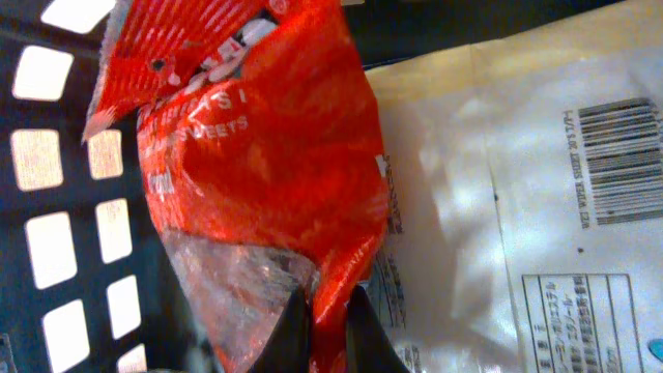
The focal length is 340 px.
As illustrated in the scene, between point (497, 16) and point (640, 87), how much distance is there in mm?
36

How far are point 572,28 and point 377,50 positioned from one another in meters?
0.05

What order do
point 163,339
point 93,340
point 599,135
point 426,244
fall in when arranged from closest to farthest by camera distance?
point 599,135
point 426,244
point 93,340
point 163,339

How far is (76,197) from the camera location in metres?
0.12

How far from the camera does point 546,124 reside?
0.07 meters

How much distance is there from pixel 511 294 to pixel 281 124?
0.225 feet

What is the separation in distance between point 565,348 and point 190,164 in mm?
100

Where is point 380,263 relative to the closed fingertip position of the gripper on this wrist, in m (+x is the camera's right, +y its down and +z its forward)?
(0.015, -0.011, 0.005)

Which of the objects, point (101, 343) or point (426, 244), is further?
point (101, 343)

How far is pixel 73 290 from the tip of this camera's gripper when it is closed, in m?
0.10

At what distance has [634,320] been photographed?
0.07m

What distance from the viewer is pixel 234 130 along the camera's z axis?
0.276 ft

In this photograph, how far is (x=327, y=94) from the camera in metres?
0.08

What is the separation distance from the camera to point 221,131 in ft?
0.28

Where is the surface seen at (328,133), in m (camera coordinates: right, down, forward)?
(-0.001, -0.014, 0.085)

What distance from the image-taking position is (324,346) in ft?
0.26

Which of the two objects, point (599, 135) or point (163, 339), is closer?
point (599, 135)

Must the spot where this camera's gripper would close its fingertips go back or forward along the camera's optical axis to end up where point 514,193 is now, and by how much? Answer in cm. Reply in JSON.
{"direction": "back", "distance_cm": 1.9}

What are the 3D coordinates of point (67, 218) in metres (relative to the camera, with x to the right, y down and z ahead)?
(-0.097, 0.011, 0.122)

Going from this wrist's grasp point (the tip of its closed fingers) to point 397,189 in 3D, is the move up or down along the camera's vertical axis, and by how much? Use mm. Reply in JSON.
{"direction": "up", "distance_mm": 33}

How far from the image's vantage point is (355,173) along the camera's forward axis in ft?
0.28

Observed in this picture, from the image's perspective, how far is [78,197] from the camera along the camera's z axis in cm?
12.4

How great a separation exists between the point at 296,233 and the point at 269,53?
45 millimetres

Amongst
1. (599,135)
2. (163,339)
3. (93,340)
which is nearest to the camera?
(599,135)

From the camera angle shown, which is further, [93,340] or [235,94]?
[93,340]

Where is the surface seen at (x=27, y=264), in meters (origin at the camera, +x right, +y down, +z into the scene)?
(-0.103, 0.026, 0.112)
